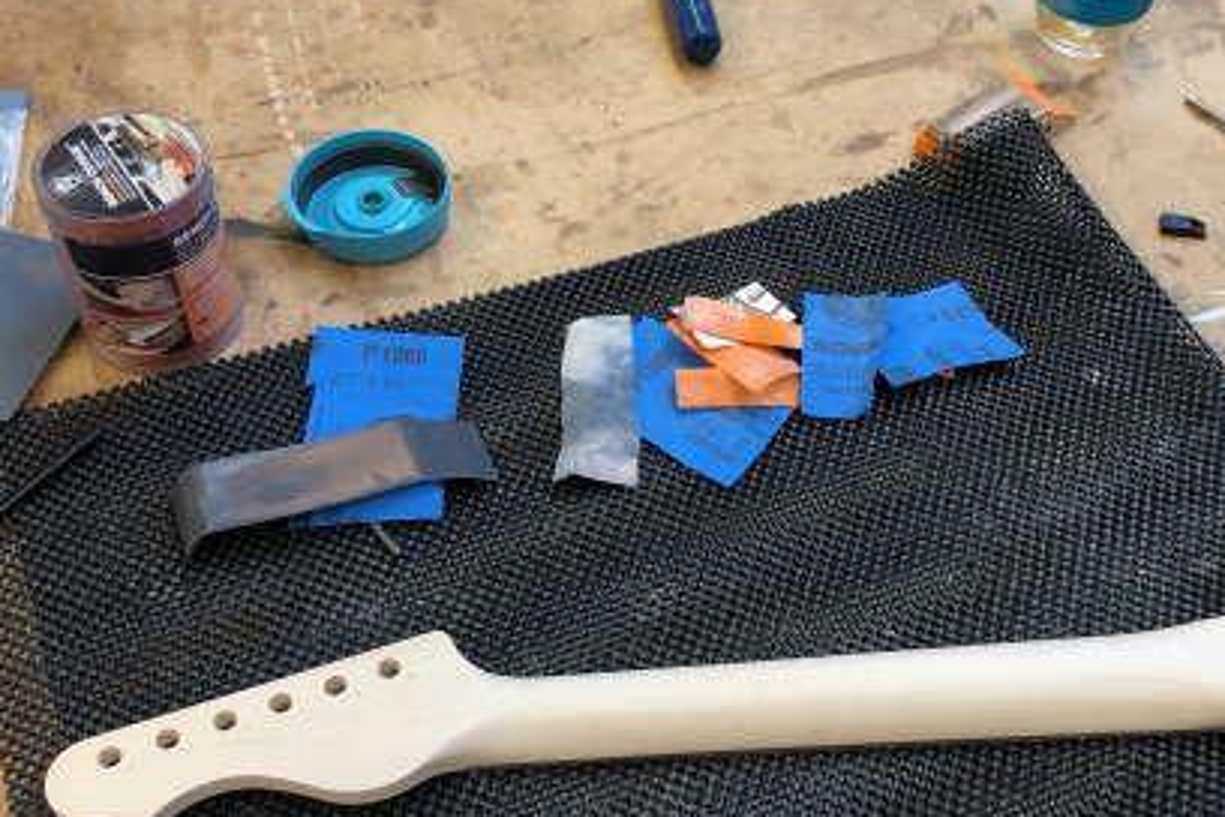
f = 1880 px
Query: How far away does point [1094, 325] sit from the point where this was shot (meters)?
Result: 0.951 meters.
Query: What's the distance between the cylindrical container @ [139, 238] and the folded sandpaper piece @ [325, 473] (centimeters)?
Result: 13.3 centimeters.
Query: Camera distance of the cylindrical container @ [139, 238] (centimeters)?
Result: 84.8 centimeters.
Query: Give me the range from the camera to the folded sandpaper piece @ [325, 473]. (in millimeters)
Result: 865 millimeters.
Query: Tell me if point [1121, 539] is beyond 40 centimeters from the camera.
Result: Yes.
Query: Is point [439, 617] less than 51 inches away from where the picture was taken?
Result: Yes.
